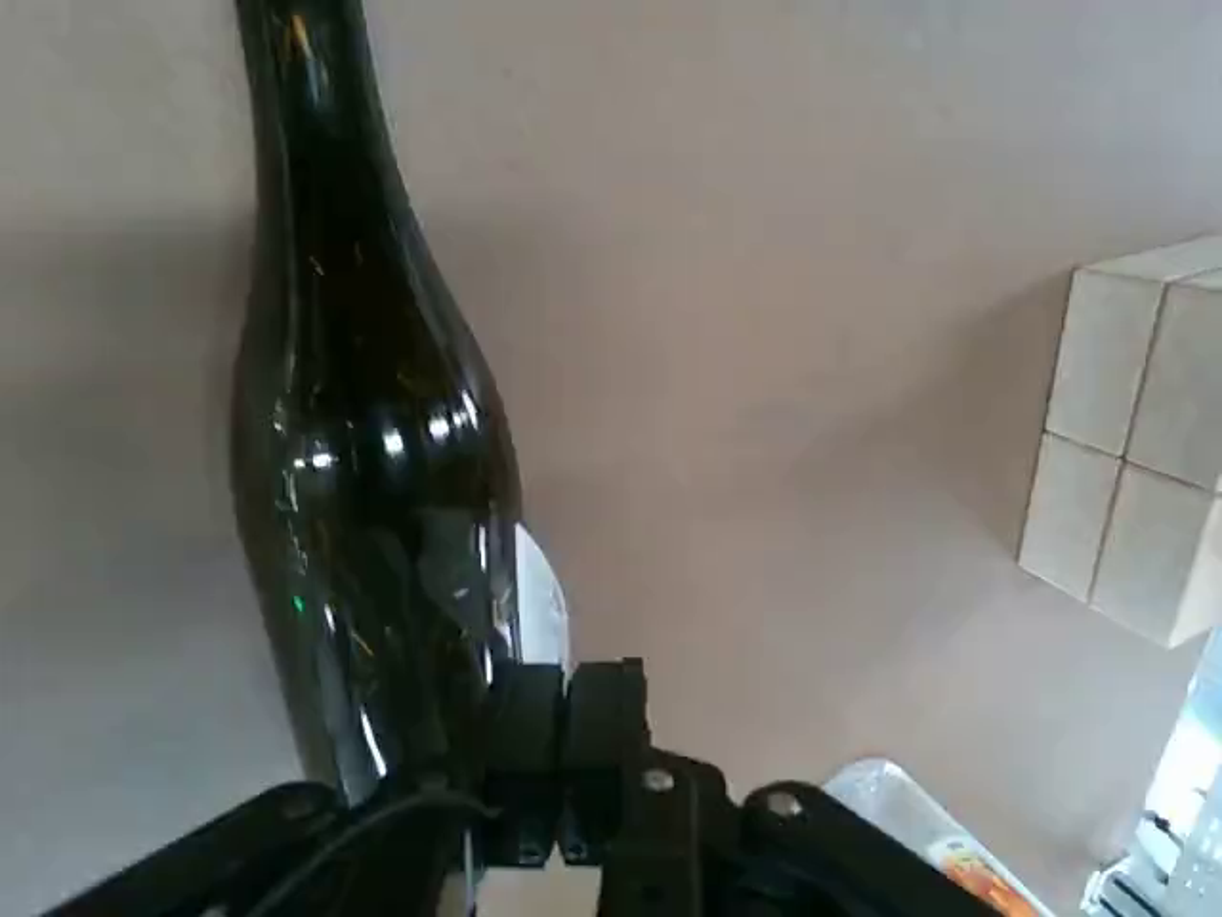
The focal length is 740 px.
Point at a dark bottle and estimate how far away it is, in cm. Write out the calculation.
Position in the image: (375, 472)
Opposite edges: (233, 412), (485, 366)
Size in pixels = sqrt((485 - 233)^2 + (412 - 366)^2) = 256 px
True size ≈ 7.2 cm
Distance = focal length * true size / size in pixels = 740 * 7.2 / 256 = 20.8 cm
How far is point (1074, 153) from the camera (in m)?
0.371
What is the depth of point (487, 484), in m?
0.219
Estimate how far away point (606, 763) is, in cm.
10.4
